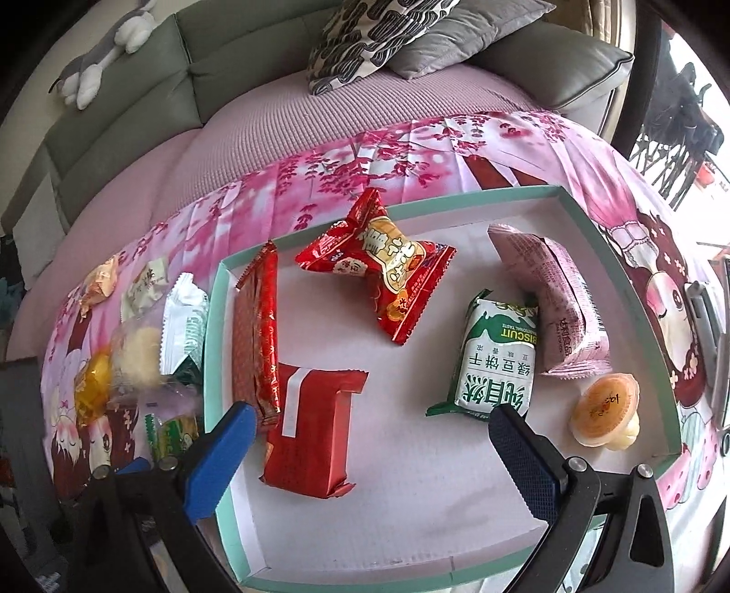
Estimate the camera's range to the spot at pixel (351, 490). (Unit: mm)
141
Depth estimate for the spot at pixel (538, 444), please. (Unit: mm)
71
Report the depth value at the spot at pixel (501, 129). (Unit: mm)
265
